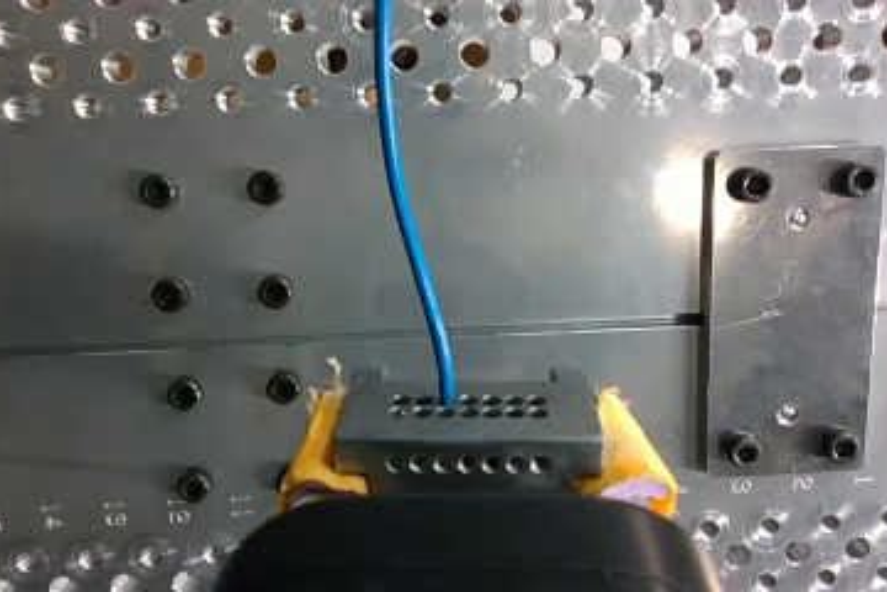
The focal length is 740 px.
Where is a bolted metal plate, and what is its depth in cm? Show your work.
Position in the image: (792, 240)
Edges: (786, 472), (795, 149)
Size in the image = √((795 - 786)² + (472 - 149)²) = 323 px
True size ≈ 9.9 cm
Distance from the camera = focal length · true size / size in the image = 740 · 9.9 / 323 = 22.7 cm
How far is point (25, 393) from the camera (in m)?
0.228
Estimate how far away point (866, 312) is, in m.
0.224
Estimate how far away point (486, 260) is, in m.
0.223
